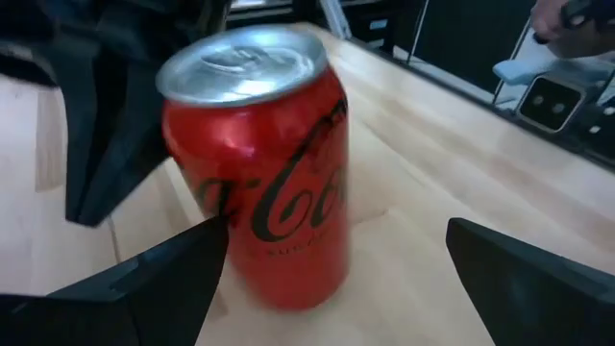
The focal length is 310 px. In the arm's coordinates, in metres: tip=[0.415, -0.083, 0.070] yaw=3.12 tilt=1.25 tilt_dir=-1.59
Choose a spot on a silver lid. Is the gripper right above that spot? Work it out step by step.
Silver lid: pixel (240, 67)
Going straight down, the gripper lands at: (329, 331)
Offset right in the image ≈ -0.033 m
Offset up in the image ≈ 0.023 m
Image right, in the arm's axes = (cos(yaw), sin(yaw)) = (cos(3.12), sin(3.12)) = (-1.000, 0.022)
Image up, in the arm's axes = (-sin(yaw), cos(yaw)) = (-0.022, -1.000)
Move = offset right · image right + offset up · image up = -0.033 · (-1.000, 0.022) + 0.023 · (-0.022, -1.000) = (0.032, -0.024) m
Target = tip + move = (0.415, -0.083) + (0.032, -0.024) = (0.447, -0.107) m
Length of the move = √(0.032² + (-0.024)²) = 0.040 m
Lined up (within 0.02 m)? 0.040 ≥ 0.02, so no
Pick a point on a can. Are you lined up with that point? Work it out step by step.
Can: pixel (255, 121)
Going straight down, the gripper lands at: (329, 331)
Offset right in the image ≈ -0.026 m
Offset up in the image ≈ 0.003 m
Image right, in the arm's axes = (cos(yaw), sin(yaw)) = (cos(3.12), sin(3.12)) = (-1.000, 0.022)
Image up, in the arm's axes = (-sin(yaw), cos(yaw)) = (-0.022, -1.000)
Move = offset right · image right + offset up · image up = -0.026 · (-1.000, 0.022) + 0.003 · (-0.022, -1.000) = (0.026, -0.004) m
Target = tip + move = (0.415, -0.083) + (0.026, -0.004) = (0.441, -0.087) m
Length of the move = √(0.026² + (-0.004)²) = 0.026 m
Lined up (within 0.02 m)? 0.026 ≥ 0.02, so no
